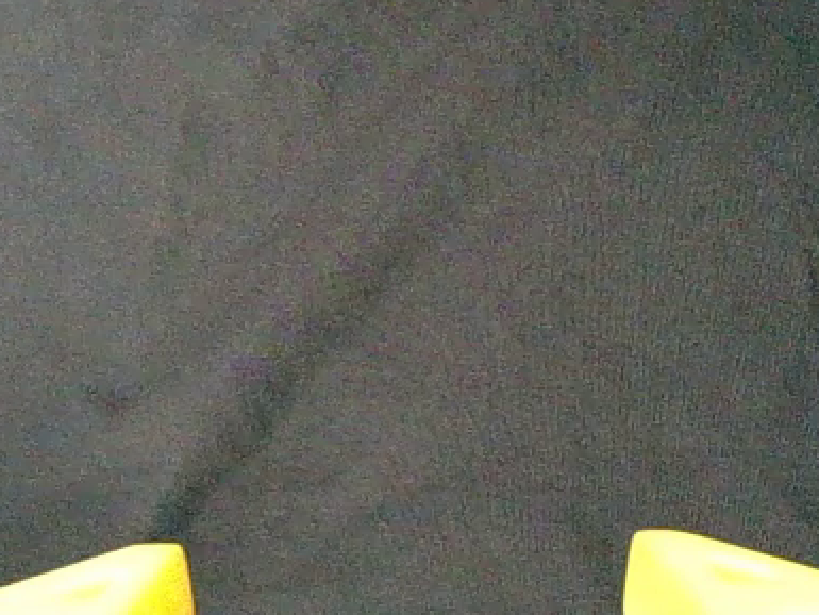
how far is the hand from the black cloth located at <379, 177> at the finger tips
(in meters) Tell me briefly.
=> About 0.136 meters.
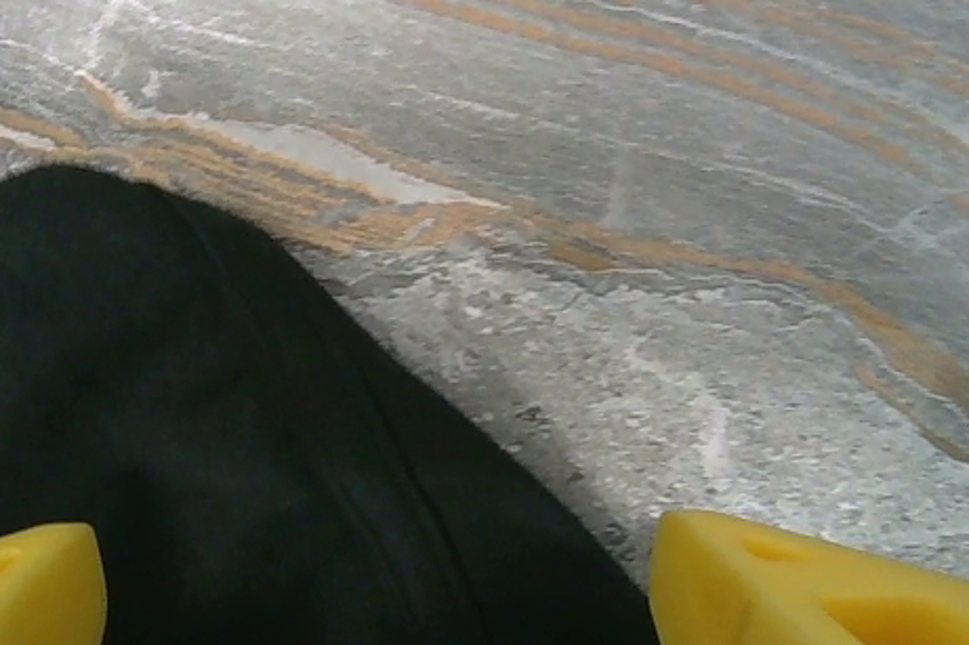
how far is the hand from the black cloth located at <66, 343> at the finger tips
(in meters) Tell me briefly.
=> About 0.064 meters.
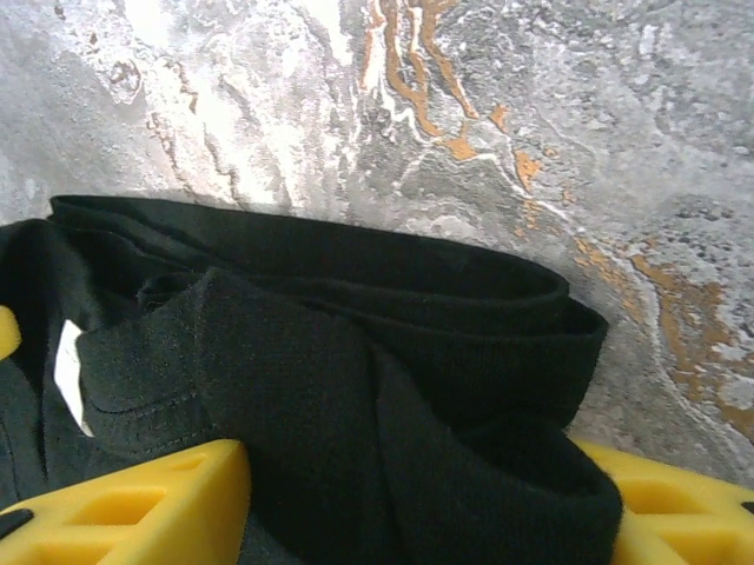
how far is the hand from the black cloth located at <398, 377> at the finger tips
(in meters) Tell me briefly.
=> About 0.025 meters.
